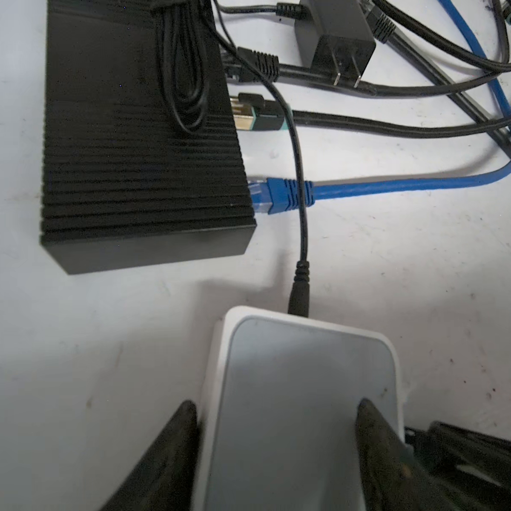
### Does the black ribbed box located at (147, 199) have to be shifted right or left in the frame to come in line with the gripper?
right

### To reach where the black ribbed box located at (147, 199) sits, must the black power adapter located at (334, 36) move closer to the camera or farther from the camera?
closer

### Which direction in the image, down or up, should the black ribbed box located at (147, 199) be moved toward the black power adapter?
up

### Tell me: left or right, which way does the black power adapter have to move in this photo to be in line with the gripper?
left

